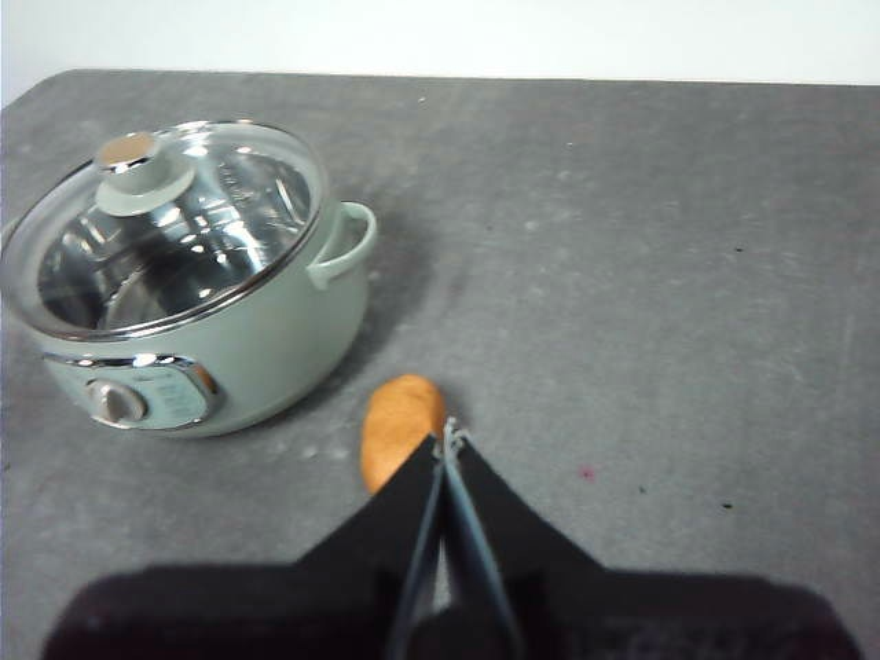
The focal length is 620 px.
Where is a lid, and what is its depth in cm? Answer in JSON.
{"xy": [182, 216], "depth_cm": 52.2}
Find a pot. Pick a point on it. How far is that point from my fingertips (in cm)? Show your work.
Where the fingertips would meet: pixel (450, 447), depth ≈ 13.4 cm
Pot: pixel (184, 282), depth ≈ 54.4 cm
Forward = object depth - fingertip depth = 54.4 - 13.4 = 41.0 cm
Right of the fingertips ≈ -23.3 cm
Down from the fingertips ≈ -6.6 cm
Straight-line distance = √(forward² + right² + down²) = √(41.0² + (-23.3)² + (-6.6)²) = 47.6 cm
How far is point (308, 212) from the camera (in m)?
0.472
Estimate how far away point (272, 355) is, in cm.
42.9
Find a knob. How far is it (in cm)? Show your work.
Location: (117, 404)
Opposite edges: (91, 401), (145, 401)
Span in the image = 145 - 91 = 54 px
True span ≈ 3.4 cm
Depth = focal length × true span / span in the image = 620 × 3.4 / 54 = 39.0 cm
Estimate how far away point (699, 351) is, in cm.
47.8
